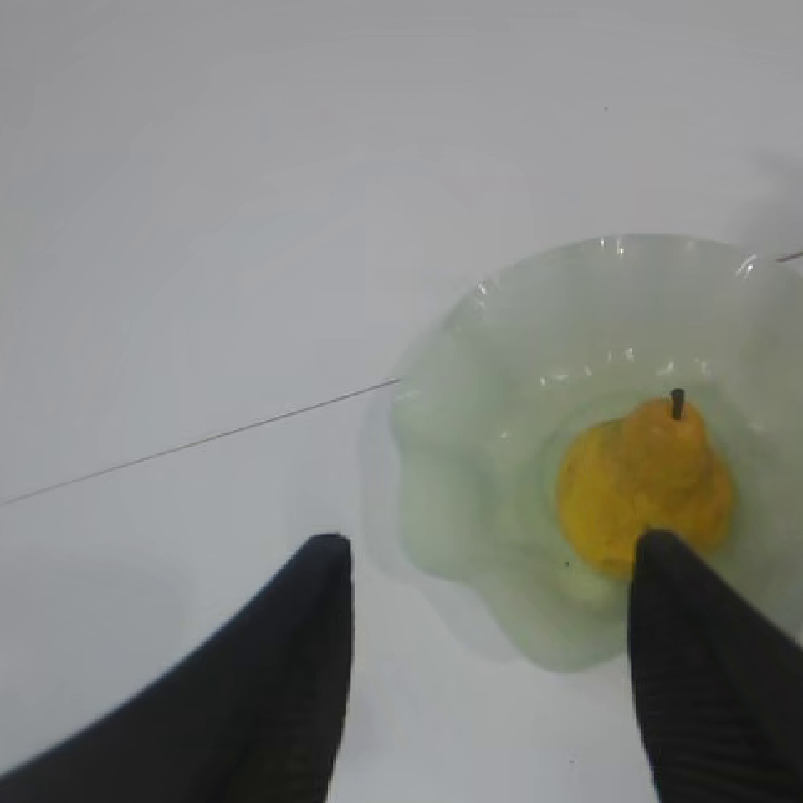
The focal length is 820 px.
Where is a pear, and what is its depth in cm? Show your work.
Position in the image: (648, 484)
Edges: (558, 513), (724, 462)
Size in the image = √((724 - 558)² + (513 - 462)²) = 174 px
Real size ≈ 7.3 cm
Depth = focal length × real size / size in the image = 820 × 7.3 / 174 = 34.4 cm
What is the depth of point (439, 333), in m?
0.410
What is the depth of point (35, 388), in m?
0.520
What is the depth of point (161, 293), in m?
0.551
